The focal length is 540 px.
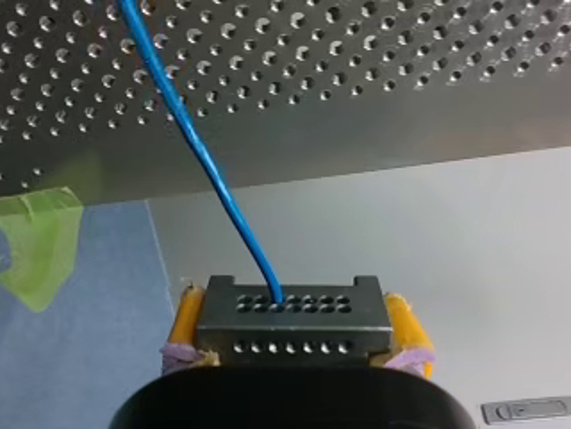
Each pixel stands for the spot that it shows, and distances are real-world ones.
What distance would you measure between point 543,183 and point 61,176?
50.3cm

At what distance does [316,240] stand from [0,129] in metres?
0.41

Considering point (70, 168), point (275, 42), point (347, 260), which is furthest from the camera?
point (347, 260)

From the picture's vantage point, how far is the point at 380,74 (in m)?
0.33

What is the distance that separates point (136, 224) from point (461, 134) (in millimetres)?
353

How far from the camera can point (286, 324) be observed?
0.363ft

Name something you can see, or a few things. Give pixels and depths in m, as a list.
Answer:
- metal connector (291, 308): 0.118 m

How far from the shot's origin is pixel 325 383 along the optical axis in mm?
81

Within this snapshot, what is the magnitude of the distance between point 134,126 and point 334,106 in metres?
0.13

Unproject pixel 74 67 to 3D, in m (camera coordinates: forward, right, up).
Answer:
(0.328, -0.127, 0.089)

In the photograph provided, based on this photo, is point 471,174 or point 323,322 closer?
point 323,322

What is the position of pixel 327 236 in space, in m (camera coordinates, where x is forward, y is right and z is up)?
(0.685, 0.054, -0.029)

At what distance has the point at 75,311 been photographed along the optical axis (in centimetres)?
58.6

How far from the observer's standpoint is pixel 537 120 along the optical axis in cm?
35.6

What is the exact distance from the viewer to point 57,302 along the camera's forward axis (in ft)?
1.90

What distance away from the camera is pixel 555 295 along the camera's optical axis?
68.7 cm

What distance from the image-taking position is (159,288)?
597 millimetres
